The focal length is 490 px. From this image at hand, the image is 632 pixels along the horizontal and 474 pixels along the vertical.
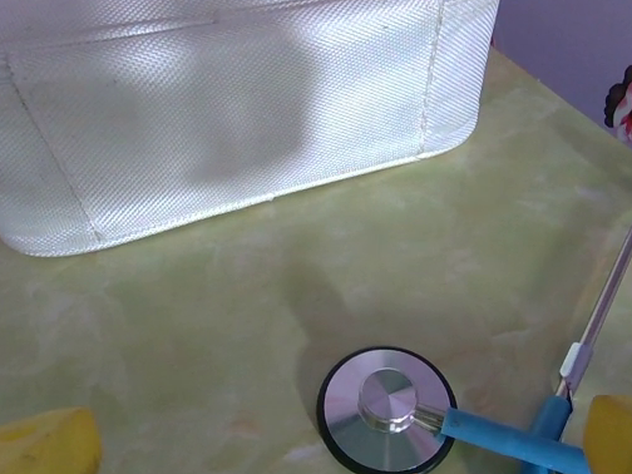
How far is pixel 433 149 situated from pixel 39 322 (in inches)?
7.56

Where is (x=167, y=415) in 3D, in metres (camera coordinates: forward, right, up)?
(0.166, -0.050, -0.061)

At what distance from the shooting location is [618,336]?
175 millimetres

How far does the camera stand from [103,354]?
184 millimetres

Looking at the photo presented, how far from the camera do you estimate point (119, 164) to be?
191mm

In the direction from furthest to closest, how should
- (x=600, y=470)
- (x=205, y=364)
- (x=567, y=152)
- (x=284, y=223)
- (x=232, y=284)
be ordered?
(x=567, y=152)
(x=284, y=223)
(x=232, y=284)
(x=205, y=364)
(x=600, y=470)

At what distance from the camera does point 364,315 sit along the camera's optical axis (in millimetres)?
189

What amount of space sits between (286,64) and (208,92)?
1.22 inches

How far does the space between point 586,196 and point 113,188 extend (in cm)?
21.0

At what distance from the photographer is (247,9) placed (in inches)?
6.89

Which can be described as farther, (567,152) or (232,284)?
(567,152)

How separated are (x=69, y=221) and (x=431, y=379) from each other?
15.6 cm

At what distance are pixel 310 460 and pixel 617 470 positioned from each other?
0.095m

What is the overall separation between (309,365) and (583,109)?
11.17 inches

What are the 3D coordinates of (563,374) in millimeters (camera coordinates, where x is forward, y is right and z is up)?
(163, 84, -47)

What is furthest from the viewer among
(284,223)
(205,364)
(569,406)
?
(284,223)

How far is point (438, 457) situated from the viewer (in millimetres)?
148

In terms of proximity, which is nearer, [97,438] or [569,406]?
[97,438]

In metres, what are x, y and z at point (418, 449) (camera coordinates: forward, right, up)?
(0.150, 0.032, -0.066)

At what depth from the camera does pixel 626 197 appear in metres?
0.223

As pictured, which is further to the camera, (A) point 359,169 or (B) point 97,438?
(A) point 359,169

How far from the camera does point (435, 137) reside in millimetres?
238

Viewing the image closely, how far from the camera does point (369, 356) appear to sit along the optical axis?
0.571 ft
